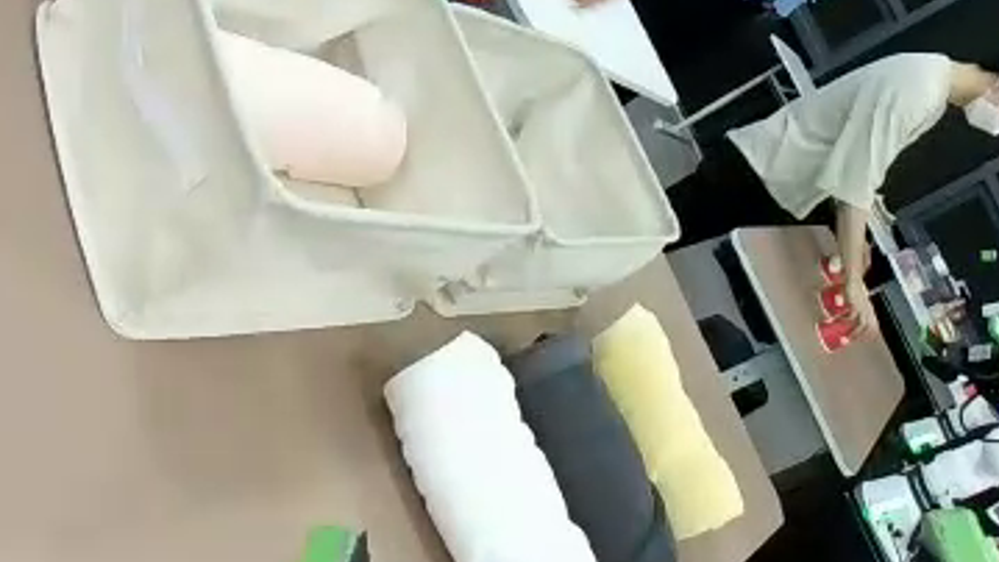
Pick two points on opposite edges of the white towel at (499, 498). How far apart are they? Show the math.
Real span ≈ 8.2 cm
Edges: (439, 526), (552, 474)
Span in the image = sqrt((552 - 439)^2 + (526 - 474)^2) = 124 px
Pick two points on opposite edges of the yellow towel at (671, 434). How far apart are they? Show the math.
Real span ≈ 21.0 cm
Edges: (617, 320), (715, 527)
Span in the image = sqrt((715 - 617)^2 + (527 - 320)^2) = 229 px
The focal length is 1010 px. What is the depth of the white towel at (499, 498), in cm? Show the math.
Distance = focal length * real span / span in the image = 1010 * 8.2 / 124 = 66.8 cm
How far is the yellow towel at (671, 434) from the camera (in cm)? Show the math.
Distance = focal length * real span / span in the image = 1010 * 21.0 / 229 = 92.6 cm
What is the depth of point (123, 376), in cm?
47.4
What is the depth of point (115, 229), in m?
0.486
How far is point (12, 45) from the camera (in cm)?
48.9
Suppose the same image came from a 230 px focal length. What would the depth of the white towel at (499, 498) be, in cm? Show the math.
Distance = focal length * real span / span in the image = 230 * 8.2 / 124 = 15.2 cm
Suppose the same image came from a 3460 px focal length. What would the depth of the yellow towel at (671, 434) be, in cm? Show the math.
Distance = focal length * real span / span in the image = 3460 * 21.0 / 229 = 317.3 cm
